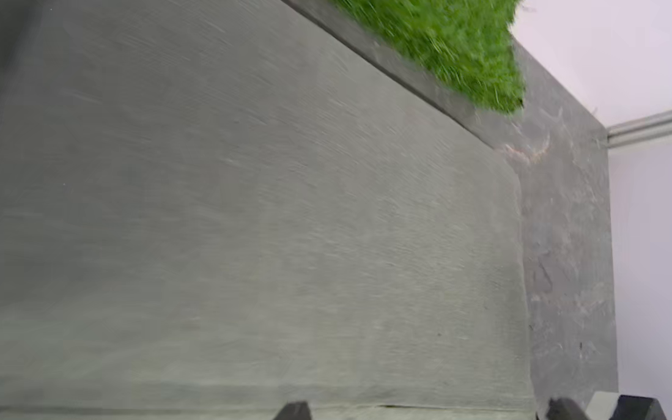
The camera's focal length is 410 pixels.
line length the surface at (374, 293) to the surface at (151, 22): 185 mm
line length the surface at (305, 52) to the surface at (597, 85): 562 mm
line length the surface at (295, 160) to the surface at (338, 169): 31 mm
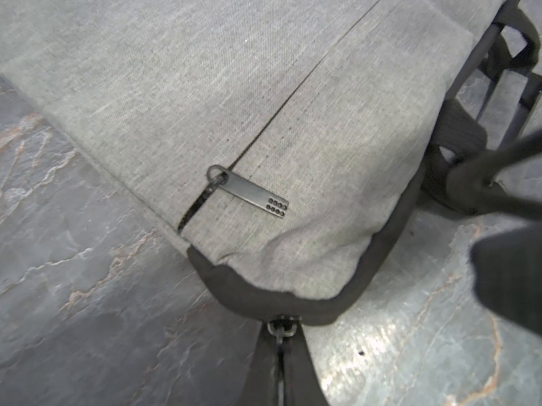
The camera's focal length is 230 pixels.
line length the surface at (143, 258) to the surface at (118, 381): 53 mm
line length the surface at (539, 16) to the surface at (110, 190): 396 mm
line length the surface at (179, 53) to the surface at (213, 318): 132 mm
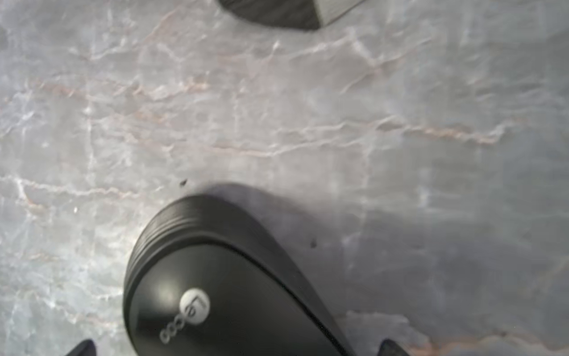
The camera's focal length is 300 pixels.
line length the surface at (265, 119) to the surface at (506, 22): 76 mm
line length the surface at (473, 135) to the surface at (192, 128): 95 mm
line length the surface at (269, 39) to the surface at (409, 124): 56 mm
